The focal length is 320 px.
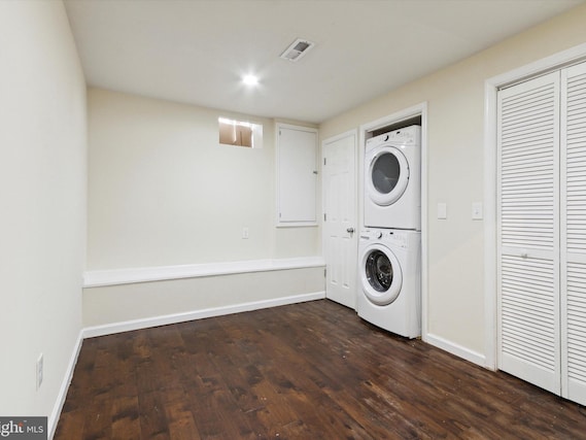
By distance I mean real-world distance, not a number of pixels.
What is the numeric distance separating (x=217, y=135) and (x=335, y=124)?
1.45 meters

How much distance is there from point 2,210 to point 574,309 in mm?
2736

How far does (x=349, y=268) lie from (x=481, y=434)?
222cm

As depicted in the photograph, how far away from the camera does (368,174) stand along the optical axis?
10.7ft

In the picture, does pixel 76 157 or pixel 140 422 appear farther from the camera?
pixel 76 157

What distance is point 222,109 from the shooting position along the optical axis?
3.80 meters

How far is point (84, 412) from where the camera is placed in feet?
5.97

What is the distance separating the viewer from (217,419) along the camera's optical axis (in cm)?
174

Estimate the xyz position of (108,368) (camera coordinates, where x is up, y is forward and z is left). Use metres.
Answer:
(-1.07, 2.34, 1.32)

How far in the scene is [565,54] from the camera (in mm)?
1822

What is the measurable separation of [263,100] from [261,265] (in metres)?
1.89

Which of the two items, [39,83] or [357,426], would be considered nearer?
[39,83]

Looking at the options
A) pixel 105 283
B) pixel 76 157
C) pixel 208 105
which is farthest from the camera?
pixel 208 105

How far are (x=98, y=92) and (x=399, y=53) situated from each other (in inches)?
113

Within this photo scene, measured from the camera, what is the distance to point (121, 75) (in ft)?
9.41

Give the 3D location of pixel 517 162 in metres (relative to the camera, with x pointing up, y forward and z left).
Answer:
(0.39, 2.09, -1.53)

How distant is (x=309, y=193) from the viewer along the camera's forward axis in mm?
4303

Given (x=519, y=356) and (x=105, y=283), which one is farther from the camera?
(x=105, y=283)

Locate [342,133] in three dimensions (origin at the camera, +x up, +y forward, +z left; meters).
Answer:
(1.05, 3.82, -0.60)

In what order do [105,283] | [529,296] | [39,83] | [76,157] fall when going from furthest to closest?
[105,283], [76,157], [529,296], [39,83]

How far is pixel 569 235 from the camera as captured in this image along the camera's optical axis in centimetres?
184

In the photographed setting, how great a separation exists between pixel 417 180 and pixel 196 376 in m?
2.35

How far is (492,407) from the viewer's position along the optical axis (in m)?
1.77
